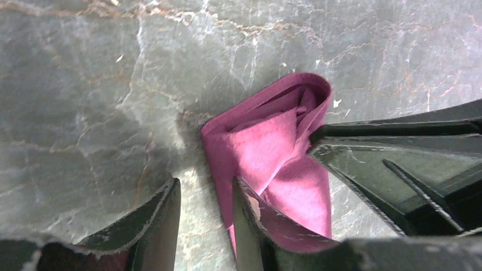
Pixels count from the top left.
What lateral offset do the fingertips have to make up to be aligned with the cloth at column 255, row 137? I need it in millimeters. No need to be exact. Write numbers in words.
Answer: right: twenty-seven millimetres
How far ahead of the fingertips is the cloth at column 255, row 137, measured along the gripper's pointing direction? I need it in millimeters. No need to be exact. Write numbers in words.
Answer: twenty-one millimetres
